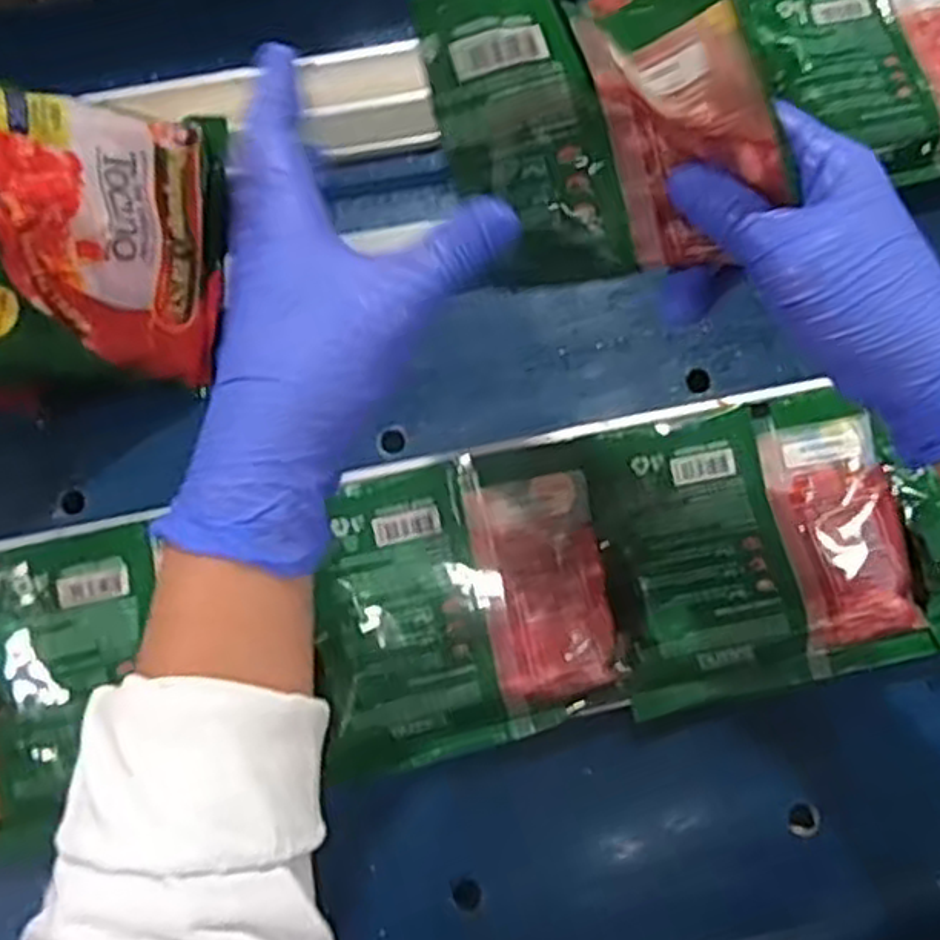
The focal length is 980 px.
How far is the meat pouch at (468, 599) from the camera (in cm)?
46.4
